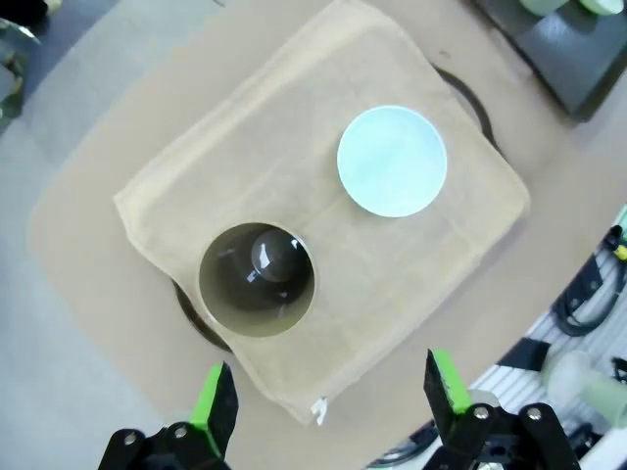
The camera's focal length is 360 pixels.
Which sits further from the lens, point (566, 310) or point (304, 116)?

Point (566, 310)

Which sits further from the lens, point (560, 117) or the blue bowl seen at (393, 160)?

Point (560, 117)

Which sits further from the lens, the mat seen at (295, 127) or point (35, 362)?

Point (35, 362)

Judging from the image, how far is the blue bowl seen at (393, 160) from the mat seen at (295, 127)?

About 0.120m

For this image, determine the depth of point (178, 169).

About 0.394m

How far is point (140, 140) from where the picture was taken?

About 0.399m

Along the viewing direction, how far away is point (475, 58)?

About 0.395m

